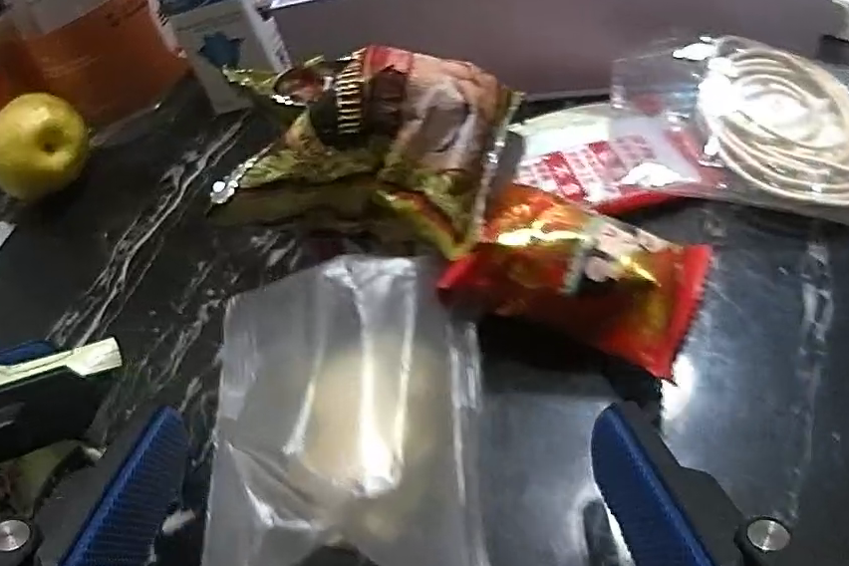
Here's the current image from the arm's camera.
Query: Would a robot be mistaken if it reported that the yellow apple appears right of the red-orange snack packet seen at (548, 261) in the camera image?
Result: Yes
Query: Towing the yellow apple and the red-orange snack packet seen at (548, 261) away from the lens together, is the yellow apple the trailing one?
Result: No
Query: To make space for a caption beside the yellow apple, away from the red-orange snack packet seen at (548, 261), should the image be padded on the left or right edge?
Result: Left
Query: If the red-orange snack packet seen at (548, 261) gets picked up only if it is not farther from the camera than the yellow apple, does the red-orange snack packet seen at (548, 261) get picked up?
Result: Yes
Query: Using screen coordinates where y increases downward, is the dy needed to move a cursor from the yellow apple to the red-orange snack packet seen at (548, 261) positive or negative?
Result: Positive
